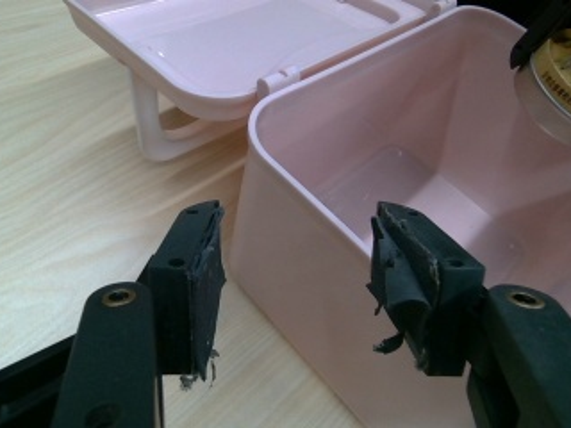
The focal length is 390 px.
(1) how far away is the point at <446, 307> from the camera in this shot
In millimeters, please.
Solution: 76 millimeters
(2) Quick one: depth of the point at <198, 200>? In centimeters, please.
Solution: 27.9 centimeters
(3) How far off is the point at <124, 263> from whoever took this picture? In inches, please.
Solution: 9.5 inches
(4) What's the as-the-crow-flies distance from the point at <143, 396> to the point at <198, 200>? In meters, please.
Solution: 0.236 meters
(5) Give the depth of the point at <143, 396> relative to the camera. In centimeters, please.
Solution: 5.0 centimeters
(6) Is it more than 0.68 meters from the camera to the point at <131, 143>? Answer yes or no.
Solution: no
